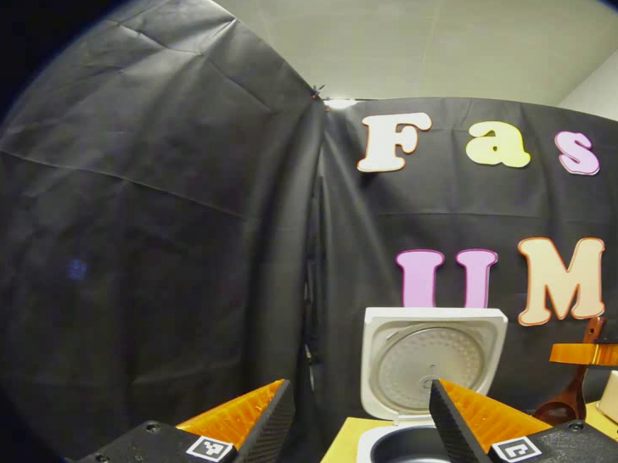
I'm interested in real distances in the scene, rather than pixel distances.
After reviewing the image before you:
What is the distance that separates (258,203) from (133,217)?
367 mm

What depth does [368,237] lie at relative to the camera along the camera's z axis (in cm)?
87.3

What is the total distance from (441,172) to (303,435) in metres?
1.115

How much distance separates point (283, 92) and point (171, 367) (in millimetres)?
912

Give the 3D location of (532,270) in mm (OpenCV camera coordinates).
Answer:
(629, 112, 571)

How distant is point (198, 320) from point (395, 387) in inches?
15.41

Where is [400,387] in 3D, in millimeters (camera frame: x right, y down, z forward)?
(140, 292, 360)

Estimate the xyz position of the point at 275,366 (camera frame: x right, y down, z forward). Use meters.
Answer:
(-0.110, 0.416, 0.662)

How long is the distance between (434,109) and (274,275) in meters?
0.927

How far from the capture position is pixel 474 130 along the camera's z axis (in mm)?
796

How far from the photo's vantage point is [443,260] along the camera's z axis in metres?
0.743

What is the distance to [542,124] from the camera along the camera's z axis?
657mm

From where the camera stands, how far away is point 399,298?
31.36 inches

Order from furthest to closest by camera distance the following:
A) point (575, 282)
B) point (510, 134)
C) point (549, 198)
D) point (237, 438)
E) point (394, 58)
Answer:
point (394, 58), point (510, 134), point (549, 198), point (575, 282), point (237, 438)

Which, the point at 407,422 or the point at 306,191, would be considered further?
the point at 306,191

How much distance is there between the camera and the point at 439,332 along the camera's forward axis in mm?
343

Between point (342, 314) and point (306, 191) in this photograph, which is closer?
point (342, 314)

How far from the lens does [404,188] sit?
0.870 metres

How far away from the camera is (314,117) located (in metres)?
1.027

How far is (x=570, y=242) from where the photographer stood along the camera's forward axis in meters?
0.529

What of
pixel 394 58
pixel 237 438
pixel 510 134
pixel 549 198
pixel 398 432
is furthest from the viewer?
pixel 394 58

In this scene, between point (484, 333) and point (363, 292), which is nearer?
point (484, 333)

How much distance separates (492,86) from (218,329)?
7.188ft
